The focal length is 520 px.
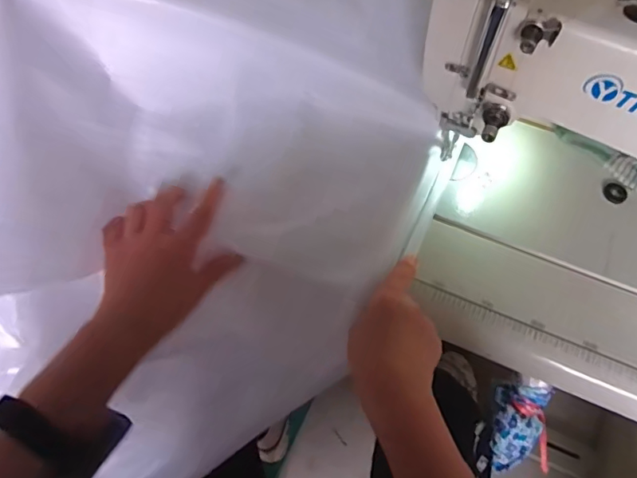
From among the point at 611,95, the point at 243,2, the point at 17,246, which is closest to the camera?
the point at 611,95

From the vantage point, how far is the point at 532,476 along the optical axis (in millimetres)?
1125

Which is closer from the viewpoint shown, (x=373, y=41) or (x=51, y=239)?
(x=51, y=239)

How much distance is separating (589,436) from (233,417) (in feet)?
3.019

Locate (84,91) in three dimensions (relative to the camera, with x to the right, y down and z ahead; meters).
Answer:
(-0.208, -0.133, 0.478)

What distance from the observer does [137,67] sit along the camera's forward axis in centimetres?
50.2

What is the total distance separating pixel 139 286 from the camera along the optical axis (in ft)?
1.559

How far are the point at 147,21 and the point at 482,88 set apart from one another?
315mm

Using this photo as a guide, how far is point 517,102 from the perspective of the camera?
0.447 meters

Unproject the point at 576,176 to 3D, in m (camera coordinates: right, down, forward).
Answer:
(0.300, -0.073, 0.584)

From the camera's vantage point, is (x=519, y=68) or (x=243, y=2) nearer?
(x=519, y=68)

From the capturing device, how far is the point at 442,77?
0.461 m

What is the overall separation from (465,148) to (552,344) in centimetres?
24.3

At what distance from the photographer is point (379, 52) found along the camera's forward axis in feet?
1.782

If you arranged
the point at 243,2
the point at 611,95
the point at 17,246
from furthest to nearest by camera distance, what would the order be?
1. the point at 243,2
2. the point at 17,246
3. the point at 611,95

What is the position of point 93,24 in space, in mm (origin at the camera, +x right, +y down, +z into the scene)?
(-196, -189, 467)

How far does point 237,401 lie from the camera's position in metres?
0.522

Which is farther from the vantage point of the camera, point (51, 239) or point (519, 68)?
point (51, 239)

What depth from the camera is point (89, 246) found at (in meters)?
0.504

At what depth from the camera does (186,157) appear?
549mm

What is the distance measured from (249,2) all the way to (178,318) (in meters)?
0.317

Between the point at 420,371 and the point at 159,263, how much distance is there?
0.823 feet

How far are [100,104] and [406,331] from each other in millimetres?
346
